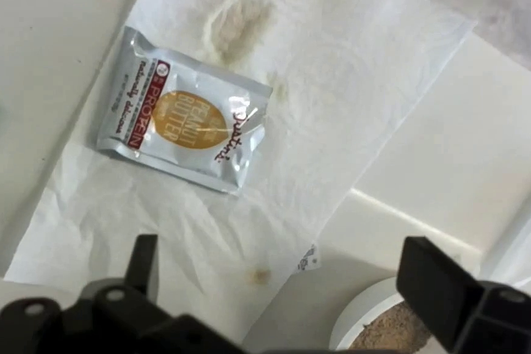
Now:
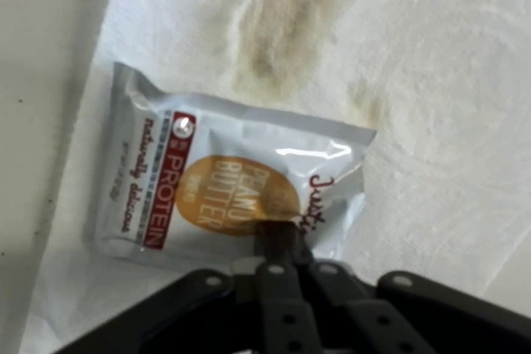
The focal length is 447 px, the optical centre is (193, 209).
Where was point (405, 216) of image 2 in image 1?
[293, 160]
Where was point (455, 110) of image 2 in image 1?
[324, 99]
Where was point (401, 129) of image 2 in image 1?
[295, 106]
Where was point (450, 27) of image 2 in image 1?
[323, 51]
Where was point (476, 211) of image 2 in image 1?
[333, 161]
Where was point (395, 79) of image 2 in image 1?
[293, 76]
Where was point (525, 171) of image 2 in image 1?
[360, 140]
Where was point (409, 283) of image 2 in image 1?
on the gripper
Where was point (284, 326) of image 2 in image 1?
on the gripper
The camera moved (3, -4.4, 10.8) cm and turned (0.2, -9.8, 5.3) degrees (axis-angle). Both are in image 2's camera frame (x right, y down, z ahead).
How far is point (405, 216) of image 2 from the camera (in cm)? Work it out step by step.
In image 1: (293, 160)
Lens distortion: small
Without the rotation = (293, 160) rotated by (-0.2, 9.8, -5.3) degrees = (372, 146)
Parallax in y = 146 - 216 = -70 px
Pixels from centre = 146 - 209 = -63 px
Depth = (focal length · move down - pixels from centre · move ahead) / parallax = (447 · (-4.4) - (-63) · 10.8) / (-70) = (-1966.8 - (-680.4)) / (-70) = -1286.4 / (-70) = 18.4 cm
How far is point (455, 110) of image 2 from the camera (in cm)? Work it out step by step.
In image 1: (324, 99)
Lens distortion: small
Without the rotation = (324, 99) rotated by (-0.2, 9.8, -5.3) degrees = (400, 77)
Parallax in x = 400 - 455 = -55 px
Pixels from centre = 400 - 193 = 207 px
Depth = (focal length · move right - pixels from centre · move ahead) / parallax = (447 · 3 - 207 · 10.8) / (-55) = (1341 - 2235.6) / (-55) = -894.6 / (-55) = 16.3 cm
